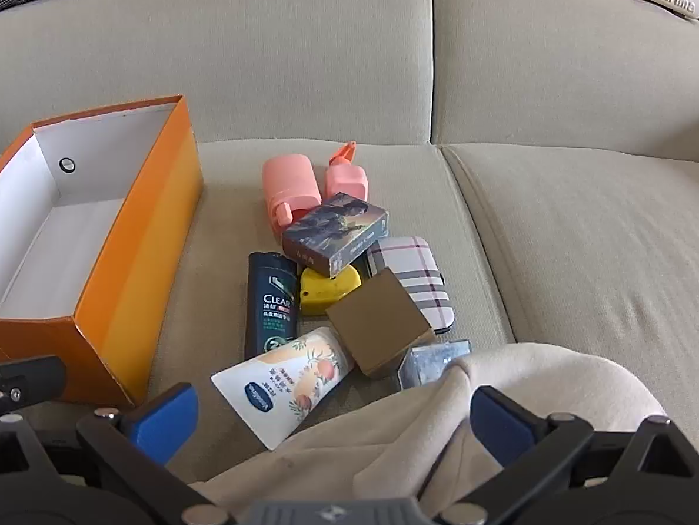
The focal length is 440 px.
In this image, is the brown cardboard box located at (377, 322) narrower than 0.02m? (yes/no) no
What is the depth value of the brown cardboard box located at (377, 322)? about 0.310m
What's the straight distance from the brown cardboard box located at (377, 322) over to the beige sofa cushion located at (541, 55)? about 0.438m
